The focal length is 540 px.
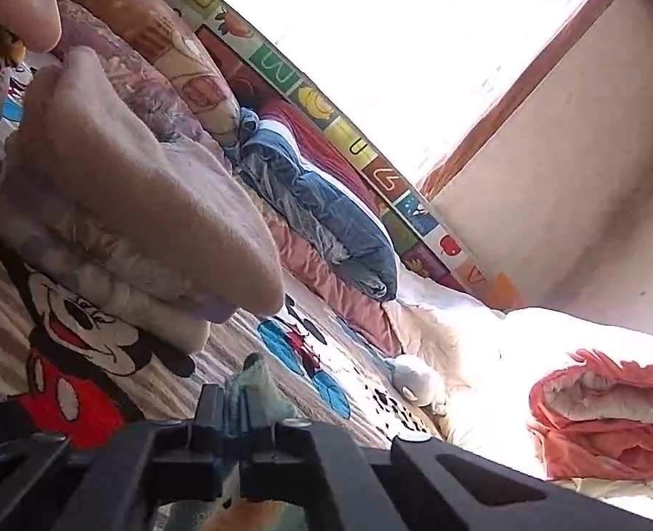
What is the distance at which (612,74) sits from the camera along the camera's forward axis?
74.81 inches

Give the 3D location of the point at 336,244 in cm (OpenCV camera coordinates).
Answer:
(2.6, -5.4, 139.2)

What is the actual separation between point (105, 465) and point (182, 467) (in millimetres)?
18

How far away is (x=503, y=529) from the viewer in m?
0.065

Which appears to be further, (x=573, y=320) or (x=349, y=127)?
(x=349, y=127)

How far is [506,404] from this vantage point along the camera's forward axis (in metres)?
1.185

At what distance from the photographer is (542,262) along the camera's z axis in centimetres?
209.1

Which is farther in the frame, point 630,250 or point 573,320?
point 630,250

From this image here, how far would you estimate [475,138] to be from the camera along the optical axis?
187.5cm

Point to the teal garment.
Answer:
[260,377]

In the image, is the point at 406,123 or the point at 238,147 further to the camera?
the point at 406,123

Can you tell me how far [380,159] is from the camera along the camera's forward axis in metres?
1.787

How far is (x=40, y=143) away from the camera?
29.5 cm

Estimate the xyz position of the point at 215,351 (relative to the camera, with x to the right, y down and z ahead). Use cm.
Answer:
(-11.0, 8.6, 52.8)

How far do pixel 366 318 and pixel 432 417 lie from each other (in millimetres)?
311

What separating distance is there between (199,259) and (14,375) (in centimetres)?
17.3

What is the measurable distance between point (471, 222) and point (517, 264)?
0.288 meters

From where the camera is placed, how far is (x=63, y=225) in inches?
13.91
